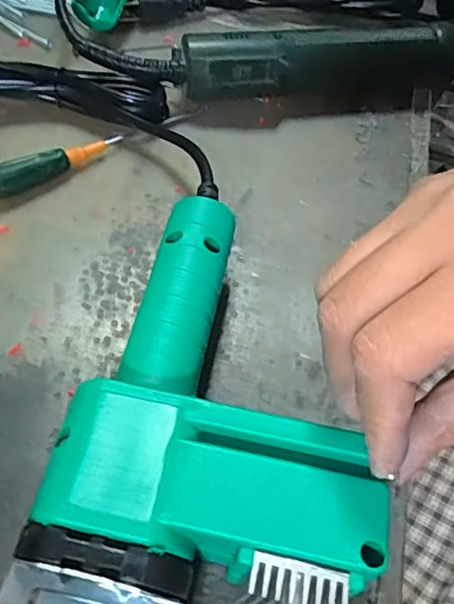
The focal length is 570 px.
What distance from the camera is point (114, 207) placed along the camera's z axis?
0.320m

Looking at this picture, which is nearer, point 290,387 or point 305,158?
point 290,387

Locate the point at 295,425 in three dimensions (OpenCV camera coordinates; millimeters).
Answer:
(24, 42, 202)

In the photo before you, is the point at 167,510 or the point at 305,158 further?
the point at 305,158

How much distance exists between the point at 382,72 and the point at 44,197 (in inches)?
9.35

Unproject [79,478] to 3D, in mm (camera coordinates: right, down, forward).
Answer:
(-47, 57, 189)

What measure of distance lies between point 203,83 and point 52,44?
5.12 inches

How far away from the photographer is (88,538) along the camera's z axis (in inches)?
7.13

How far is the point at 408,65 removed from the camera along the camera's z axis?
379mm

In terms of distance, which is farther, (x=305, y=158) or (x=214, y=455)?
(x=305, y=158)

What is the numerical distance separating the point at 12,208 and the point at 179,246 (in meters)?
0.126

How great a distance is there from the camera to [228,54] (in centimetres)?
35.0

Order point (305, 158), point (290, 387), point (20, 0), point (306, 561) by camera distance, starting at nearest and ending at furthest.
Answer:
1. point (306, 561)
2. point (290, 387)
3. point (305, 158)
4. point (20, 0)

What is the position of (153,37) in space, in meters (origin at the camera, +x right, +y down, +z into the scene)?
(-0.055, -0.200, 0.422)

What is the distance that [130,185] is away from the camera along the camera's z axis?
0.330 meters

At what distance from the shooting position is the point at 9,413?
0.251 metres

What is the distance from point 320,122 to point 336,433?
0.240 m

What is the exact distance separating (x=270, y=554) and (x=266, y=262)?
0.515 ft

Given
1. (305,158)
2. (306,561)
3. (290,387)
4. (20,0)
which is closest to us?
(306,561)

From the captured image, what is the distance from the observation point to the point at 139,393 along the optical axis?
0.667 feet

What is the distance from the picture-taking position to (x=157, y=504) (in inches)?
7.30

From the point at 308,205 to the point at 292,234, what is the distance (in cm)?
2.5

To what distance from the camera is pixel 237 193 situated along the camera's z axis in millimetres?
331
